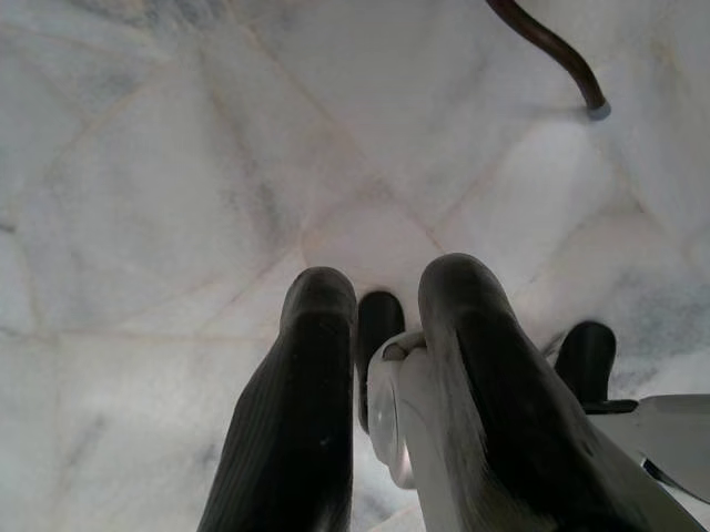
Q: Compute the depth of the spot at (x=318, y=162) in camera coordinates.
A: About 24.9 inches
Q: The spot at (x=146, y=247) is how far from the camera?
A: About 24.8 inches
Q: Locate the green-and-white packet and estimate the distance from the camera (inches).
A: No green-and-white packet in view
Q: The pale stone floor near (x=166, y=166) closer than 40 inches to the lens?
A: Yep
